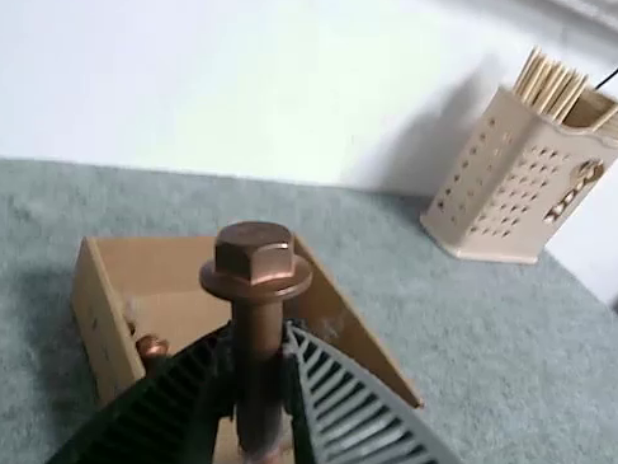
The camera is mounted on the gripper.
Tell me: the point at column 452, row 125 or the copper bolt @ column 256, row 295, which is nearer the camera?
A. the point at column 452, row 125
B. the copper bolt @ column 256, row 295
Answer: B
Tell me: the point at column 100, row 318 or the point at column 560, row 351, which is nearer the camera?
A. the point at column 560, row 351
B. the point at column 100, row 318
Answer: B
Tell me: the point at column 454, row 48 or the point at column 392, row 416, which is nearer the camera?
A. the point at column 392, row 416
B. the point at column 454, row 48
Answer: A
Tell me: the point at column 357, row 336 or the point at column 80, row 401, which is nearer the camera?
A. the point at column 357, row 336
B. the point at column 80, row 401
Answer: B
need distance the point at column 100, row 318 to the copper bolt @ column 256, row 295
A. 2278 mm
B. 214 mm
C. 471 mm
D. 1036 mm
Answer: B
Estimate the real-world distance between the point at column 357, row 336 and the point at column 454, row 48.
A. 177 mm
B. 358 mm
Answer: B
